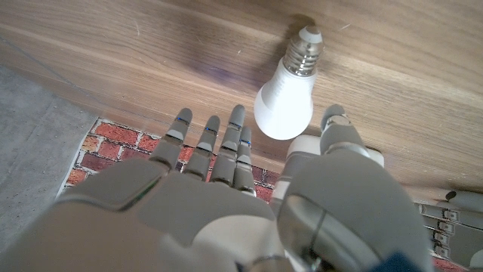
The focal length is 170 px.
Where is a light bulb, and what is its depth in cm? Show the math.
Pixel: (284, 106)
Endpoints: (279, 139), (294, 37)
Apparent size = √((294 - 279)² + (139 - 37)²) = 103 px
Actual size ≈ 8.4 cm
Depth = focal length × actual size / apparent size = 170 × 8.4 / 103 = 13.9 cm
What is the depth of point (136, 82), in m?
0.300
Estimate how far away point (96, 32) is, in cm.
20.1
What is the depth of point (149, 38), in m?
0.184
